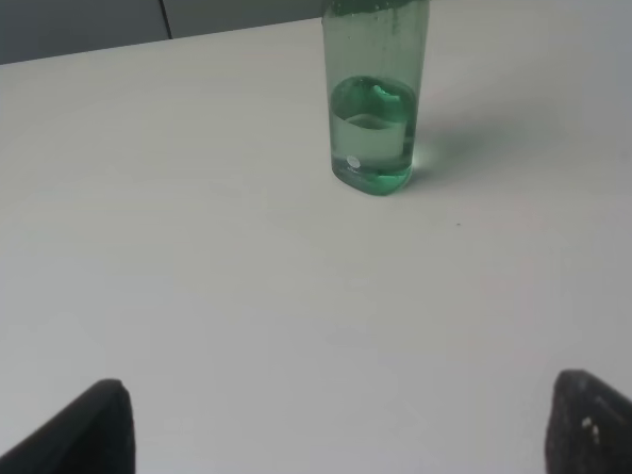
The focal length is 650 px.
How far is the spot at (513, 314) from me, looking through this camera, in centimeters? 42.7 cm.
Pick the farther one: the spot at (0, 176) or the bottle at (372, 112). The spot at (0, 176).
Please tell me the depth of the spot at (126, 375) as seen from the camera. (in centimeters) 40.8 cm.
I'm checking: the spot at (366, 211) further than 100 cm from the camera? No.
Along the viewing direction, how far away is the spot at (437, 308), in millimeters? 432 mm.
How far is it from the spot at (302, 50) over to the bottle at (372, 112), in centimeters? 22.4 cm.
